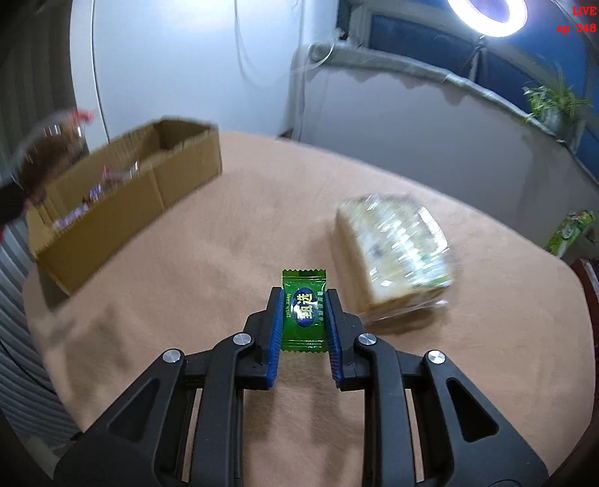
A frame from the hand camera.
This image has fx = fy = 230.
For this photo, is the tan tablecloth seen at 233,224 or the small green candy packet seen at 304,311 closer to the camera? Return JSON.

{"estimate": "small green candy packet"}

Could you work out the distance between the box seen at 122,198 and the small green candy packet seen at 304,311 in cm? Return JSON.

{"estimate_cm": 19.1}

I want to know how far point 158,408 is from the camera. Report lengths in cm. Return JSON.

{"estimate_cm": 4.0}

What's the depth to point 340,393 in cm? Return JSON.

{"estimate_cm": 11.6}

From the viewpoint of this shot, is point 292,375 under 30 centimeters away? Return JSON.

{"estimate": true}

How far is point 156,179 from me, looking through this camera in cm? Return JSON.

{"estimate_cm": 19.5}

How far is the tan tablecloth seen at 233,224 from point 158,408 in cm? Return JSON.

{"estimate_cm": 18.9}

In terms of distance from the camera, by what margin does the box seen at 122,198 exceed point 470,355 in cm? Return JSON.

{"estimate_cm": 3.8}

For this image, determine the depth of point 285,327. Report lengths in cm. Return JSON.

{"estimate_cm": 10.9}

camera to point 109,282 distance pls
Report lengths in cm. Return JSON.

{"estimate_cm": 15.2}

